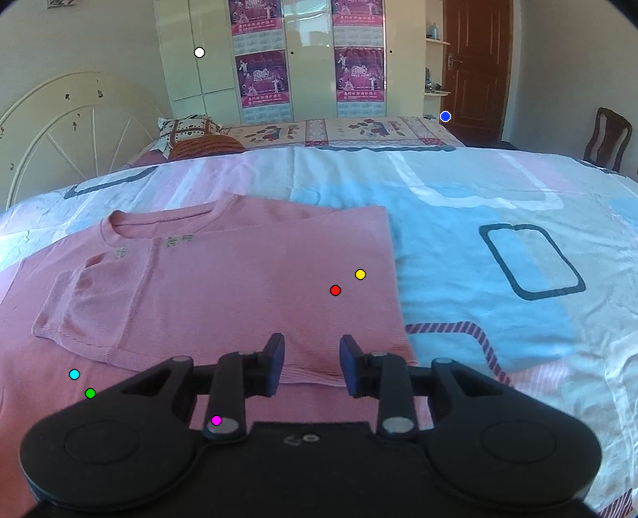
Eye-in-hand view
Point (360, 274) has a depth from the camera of 230mm.
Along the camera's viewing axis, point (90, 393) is 162mm out.
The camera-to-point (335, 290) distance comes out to 221mm.
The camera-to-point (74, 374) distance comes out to 172mm.
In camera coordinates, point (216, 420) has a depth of 58mm.
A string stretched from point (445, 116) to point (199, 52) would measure 2269mm.
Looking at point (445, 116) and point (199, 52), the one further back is point (445, 116).
